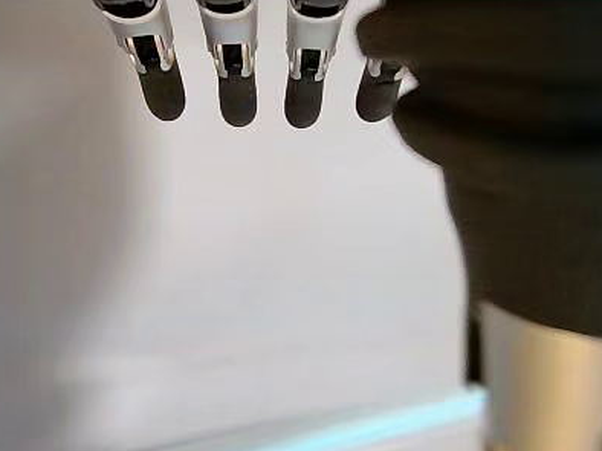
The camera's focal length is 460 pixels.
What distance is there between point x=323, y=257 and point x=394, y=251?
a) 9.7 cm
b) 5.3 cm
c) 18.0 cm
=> a) 9.7 cm
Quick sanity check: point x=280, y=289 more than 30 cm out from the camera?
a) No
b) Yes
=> b) Yes
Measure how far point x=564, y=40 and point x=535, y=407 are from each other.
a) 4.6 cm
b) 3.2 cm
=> a) 4.6 cm
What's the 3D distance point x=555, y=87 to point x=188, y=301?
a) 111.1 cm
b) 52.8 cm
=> b) 52.8 cm
